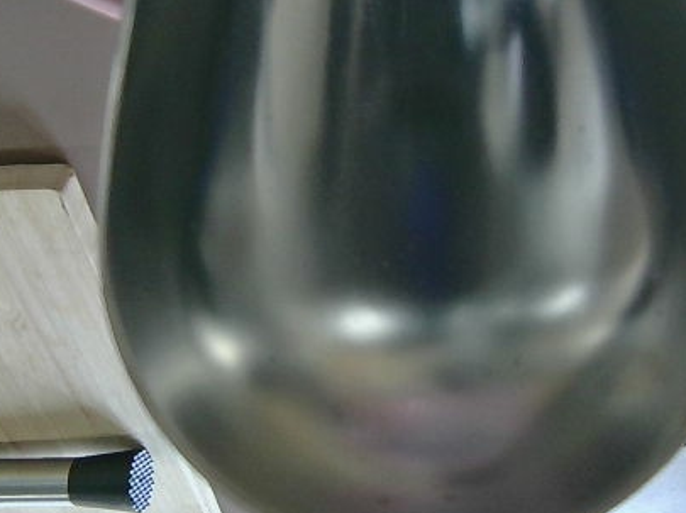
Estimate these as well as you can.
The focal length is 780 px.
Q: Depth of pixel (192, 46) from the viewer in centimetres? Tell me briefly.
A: Looks like 12.5 cm.
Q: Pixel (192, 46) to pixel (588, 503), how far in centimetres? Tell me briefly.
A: Around 9.6 cm.
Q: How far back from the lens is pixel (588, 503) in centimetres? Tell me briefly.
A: 12.4 cm.
